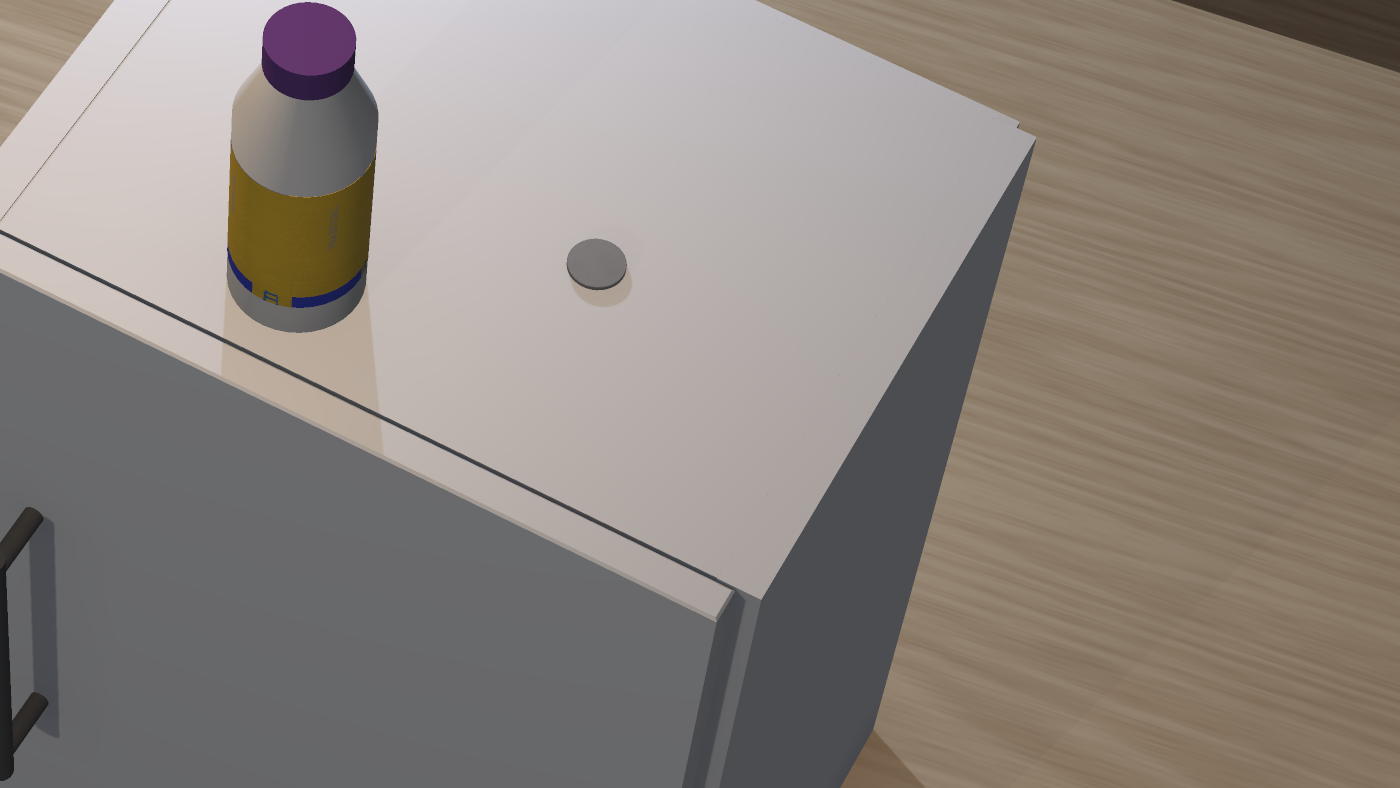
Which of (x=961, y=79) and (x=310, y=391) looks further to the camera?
(x=961, y=79)

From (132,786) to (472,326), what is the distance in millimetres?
336

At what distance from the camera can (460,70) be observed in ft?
5.273

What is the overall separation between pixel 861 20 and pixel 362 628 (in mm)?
676

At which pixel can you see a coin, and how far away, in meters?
(596, 264), 1.563 meters

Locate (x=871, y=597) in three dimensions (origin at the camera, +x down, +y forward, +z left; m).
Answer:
(0.080, 1.762, -0.067)

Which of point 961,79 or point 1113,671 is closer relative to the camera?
point 1113,671

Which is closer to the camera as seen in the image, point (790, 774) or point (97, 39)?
point (97, 39)

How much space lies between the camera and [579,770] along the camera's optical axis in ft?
5.279

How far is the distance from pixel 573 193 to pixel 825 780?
39.9 cm

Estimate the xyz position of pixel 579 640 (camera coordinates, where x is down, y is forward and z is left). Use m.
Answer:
(0.084, 1.541, 0.041)

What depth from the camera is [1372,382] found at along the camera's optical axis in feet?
6.906

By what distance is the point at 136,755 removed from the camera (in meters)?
1.766

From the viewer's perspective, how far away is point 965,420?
2068 mm

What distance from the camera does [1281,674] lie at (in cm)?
200.9

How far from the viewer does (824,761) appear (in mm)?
1858

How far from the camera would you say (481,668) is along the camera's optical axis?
158.7 cm

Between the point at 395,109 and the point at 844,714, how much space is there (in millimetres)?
384
